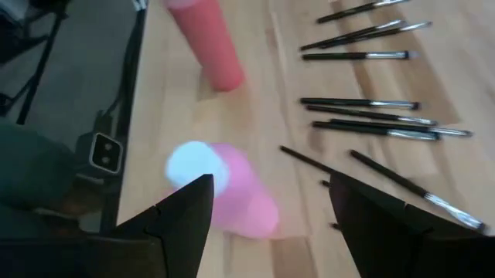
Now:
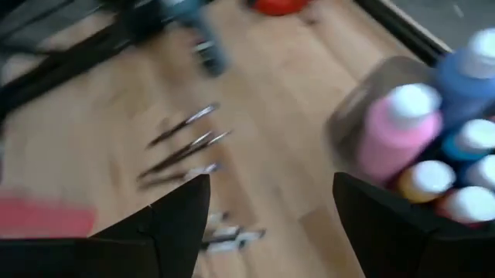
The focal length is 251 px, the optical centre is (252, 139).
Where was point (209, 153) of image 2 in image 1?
[396, 41]
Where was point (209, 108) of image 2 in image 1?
out of view
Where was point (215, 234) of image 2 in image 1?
[399, 121]
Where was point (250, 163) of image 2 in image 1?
[455, 60]
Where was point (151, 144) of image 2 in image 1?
[320, 21]
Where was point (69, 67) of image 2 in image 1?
out of view
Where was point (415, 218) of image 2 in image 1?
on the gripper
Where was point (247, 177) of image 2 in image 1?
[449, 74]
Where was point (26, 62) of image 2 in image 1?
out of view
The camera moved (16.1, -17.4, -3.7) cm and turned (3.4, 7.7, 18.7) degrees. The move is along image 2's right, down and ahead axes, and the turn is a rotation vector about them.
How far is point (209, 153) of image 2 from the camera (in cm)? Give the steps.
In image 1: (396, 41)
Lens distortion: small
Without the rotation = (396, 41) rotated by (-3.4, -7.7, -18.7) degrees = (319, 30)
Shift in y = 30 − 153 = -123 px
Pixels from centre = 30 − 139 = -109 px
Depth = (focal length × move down − pixels from centre × move ahead) ÷ shift = (251 × (-17.4) − (-109) × (-3.7)) ÷ (-123) = (-4367.4 − 403.3) ÷ (-123) = -4770.7 ÷ (-123) = 38.8 cm
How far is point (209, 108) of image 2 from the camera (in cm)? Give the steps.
In image 1: out of view, so can't triangulate
Depth by eye ≈ 41.6 cm
